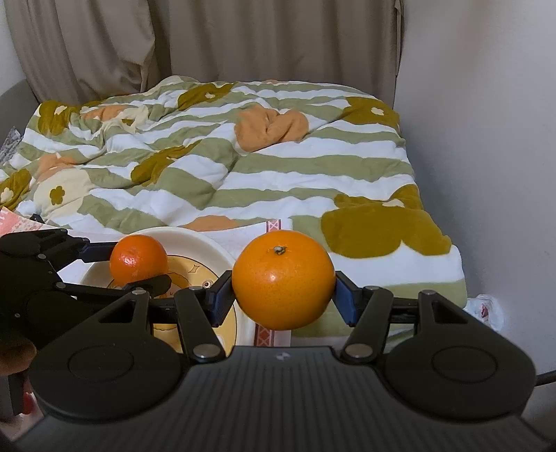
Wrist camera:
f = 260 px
Q: Report the depth value at the spot at (403, 45). Report lengths in centimeters.
A: 77.6cm.
Q: Work out how far the spot at (142, 390) is from the camera's viewpoint. Report lengths in centimeters.
A: 4.0cm.
Q: Estimate how far from the lens the spot at (372, 40) is. Report lengths in centimeters.
A: 90.3cm.
Q: distance camera the spot at (269, 235)
Report lengths in centimeters.
A: 13.2cm.
Q: Quick one: depth of the spot at (170, 47), in centimeters?
A: 95.6cm.
